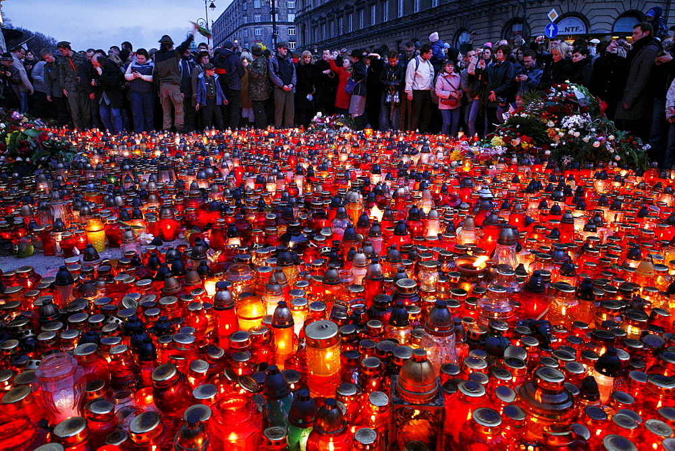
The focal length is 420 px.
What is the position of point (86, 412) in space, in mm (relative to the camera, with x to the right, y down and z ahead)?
(-904, 673, 1523)

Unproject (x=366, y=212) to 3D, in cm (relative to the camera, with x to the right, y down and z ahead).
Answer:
(26, -12, 389)

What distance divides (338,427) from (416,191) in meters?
3.44

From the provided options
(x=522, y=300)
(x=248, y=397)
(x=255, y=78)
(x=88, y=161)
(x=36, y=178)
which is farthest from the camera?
(x=255, y=78)

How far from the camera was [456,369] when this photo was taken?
1720 millimetres

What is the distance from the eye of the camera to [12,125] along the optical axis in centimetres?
708

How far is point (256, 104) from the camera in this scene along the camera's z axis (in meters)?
11.9

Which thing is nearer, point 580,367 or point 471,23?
point 580,367

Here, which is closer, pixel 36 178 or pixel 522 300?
pixel 522 300

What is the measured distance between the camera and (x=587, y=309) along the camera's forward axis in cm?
234

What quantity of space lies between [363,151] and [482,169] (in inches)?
85.2

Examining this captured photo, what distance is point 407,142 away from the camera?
27.9 feet

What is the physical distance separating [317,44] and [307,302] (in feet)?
156

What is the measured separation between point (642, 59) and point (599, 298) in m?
6.67

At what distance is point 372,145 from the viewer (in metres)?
8.01

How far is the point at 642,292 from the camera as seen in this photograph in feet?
8.32

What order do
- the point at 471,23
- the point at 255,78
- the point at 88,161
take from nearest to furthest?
the point at 88,161, the point at 255,78, the point at 471,23

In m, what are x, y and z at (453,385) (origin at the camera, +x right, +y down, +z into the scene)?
(0.45, 0.63, 1.65)

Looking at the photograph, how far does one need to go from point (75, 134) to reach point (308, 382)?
33.4 feet

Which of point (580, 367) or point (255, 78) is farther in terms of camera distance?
point (255, 78)

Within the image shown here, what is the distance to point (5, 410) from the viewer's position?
5.09ft

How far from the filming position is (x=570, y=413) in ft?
4.73

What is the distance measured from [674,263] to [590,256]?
504mm
